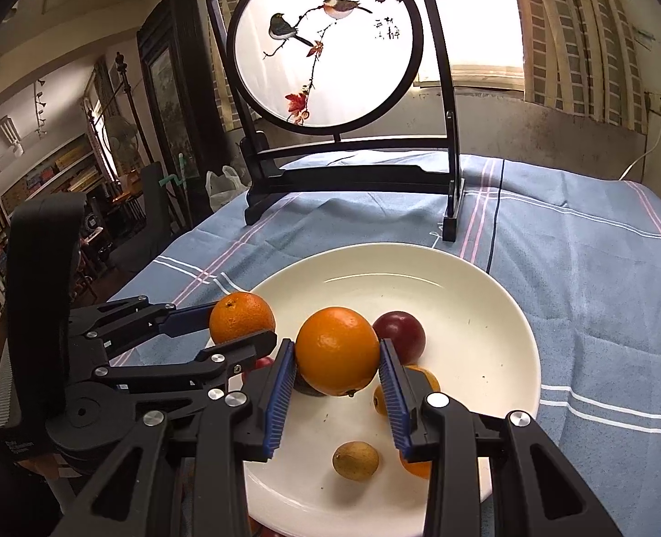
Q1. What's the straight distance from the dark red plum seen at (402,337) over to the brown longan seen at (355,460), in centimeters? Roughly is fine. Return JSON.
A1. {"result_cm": 9}

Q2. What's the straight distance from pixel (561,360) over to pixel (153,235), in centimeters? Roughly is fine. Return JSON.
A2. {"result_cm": 214}

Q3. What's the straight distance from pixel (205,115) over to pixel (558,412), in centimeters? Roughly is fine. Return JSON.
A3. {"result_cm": 171}

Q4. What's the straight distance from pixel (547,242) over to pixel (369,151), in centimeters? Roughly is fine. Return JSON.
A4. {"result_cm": 48}

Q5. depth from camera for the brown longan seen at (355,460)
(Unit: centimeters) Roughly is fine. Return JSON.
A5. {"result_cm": 13}

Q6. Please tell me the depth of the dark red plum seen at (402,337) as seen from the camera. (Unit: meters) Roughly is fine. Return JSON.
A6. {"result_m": 0.18}

